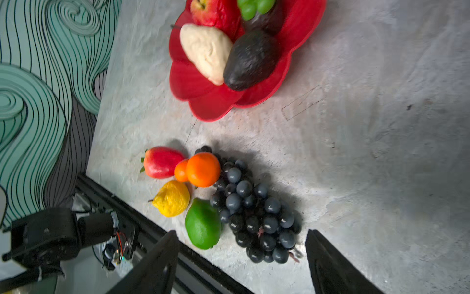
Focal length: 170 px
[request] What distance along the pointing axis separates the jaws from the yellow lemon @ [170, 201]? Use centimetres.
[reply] 13.7 centimetres.
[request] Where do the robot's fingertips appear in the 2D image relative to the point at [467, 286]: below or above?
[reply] Above.
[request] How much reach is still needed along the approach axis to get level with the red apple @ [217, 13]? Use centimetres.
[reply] 22.9 centimetres.
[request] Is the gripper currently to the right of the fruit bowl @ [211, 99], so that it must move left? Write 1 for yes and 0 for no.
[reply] 1
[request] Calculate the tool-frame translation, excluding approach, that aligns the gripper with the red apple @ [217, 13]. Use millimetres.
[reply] Left: 31 millimetres and up: 138 millimetres.
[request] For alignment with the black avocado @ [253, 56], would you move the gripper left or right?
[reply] Right.
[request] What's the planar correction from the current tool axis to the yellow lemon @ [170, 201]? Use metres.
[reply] Left: 0.112 metres and down: 0.107 metres.
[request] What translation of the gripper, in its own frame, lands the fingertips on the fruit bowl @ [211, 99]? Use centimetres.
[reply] Left: 4.5 centimetres, up: 2.9 centimetres and forward: 20.5 centimetres.
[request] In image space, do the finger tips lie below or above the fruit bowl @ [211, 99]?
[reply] Below.
